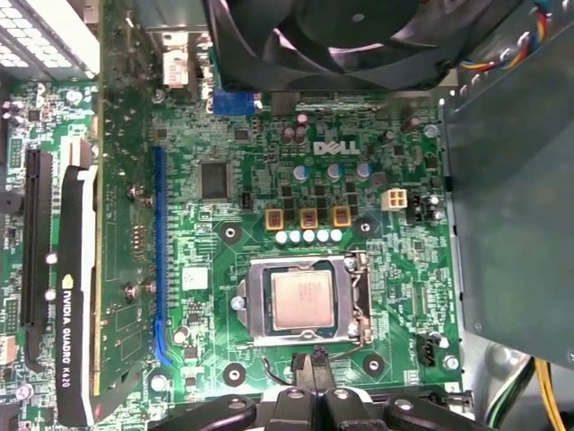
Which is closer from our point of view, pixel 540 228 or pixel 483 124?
pixel 540 228

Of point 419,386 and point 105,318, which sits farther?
point 419,386

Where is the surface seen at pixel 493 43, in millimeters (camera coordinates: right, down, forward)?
(98, -84, 167)

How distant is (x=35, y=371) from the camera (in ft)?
0.55

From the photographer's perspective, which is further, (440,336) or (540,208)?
(440,336)

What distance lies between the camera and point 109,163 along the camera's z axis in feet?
0.42

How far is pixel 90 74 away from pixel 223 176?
0.304ft

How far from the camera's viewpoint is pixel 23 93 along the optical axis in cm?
19.6

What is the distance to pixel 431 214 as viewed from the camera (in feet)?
0.64

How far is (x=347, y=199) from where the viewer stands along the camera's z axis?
20.3 cm

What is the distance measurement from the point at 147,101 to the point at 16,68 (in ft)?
0.25

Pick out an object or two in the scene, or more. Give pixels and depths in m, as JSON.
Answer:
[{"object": "graphics card", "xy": [76, 287], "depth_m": 0.119}, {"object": "power supply box", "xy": [511, 206], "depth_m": 0.166}, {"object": "fan", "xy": [359, 37], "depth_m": 0.118}, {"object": "socket", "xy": [305, 301], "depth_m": 0.189}, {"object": "motherboard", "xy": [270, 180], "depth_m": 0.201}]

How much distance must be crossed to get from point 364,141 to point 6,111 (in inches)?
7.82

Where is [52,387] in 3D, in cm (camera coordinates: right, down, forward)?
(-12.0, 8.6, 17.9)

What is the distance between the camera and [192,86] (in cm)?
18.7

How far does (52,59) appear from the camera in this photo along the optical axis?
17.8 cm

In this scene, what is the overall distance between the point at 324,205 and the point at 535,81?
0.365 feet

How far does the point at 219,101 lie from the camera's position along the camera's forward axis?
0.617 feet
